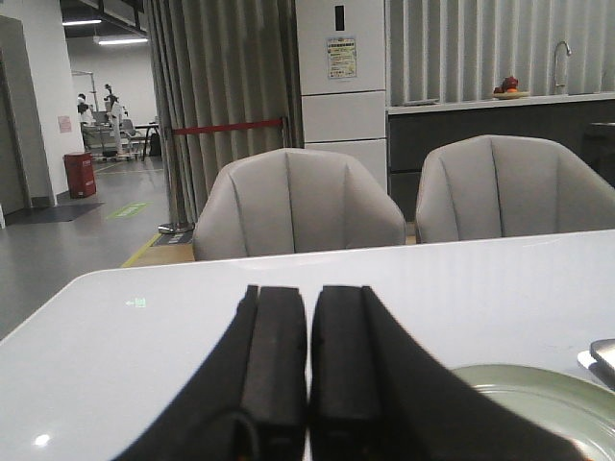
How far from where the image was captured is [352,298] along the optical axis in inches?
4.39

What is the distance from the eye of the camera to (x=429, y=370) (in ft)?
0.259

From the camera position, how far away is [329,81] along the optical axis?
10.464ft

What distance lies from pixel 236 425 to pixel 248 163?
3.655 feet

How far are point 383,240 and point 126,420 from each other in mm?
737

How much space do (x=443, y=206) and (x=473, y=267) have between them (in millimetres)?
393

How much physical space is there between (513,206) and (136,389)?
0.999 meters

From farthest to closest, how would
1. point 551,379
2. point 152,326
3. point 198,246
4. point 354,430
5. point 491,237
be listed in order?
point 491,237 → point 198,246 → point 152,326 → point 551,379 → point 354,430

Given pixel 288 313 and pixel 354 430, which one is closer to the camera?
pixel 354 430

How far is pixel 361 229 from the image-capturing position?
43.80 inches

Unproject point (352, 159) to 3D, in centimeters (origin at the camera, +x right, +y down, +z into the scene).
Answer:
(11.2, -12.6, 119.9)

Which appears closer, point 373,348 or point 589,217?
point 373,348

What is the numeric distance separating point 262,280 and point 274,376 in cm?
69.2

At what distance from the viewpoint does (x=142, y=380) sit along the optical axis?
0.510m

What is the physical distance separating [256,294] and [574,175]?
3.968ft

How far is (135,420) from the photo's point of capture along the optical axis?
0.447 m

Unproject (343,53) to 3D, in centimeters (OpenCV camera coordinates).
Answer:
(23.4, -103.8, 314.4)

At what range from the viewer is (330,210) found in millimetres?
1152

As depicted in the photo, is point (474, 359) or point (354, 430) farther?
point (474, 359)

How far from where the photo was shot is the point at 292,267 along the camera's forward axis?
816mm

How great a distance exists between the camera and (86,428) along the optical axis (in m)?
0.440

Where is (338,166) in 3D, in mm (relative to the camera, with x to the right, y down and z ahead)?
(76, -106, 1170)

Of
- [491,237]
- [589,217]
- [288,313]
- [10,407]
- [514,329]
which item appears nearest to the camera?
[288,313]
